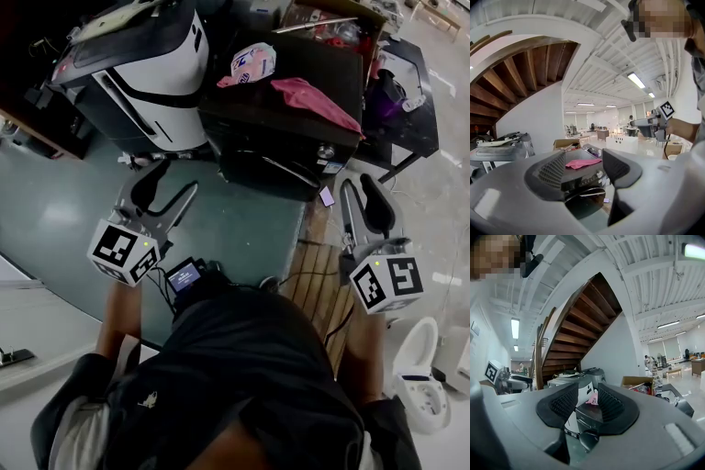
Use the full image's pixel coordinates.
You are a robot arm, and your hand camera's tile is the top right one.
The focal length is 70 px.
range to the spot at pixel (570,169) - 52.5 centimeters
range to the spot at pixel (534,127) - 136.4 centimeters
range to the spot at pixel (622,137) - 292.4 centimeters
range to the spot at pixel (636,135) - 410.7 centimeters
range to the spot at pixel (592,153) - 103.9 centimeters
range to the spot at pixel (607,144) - 361.6 centimeters
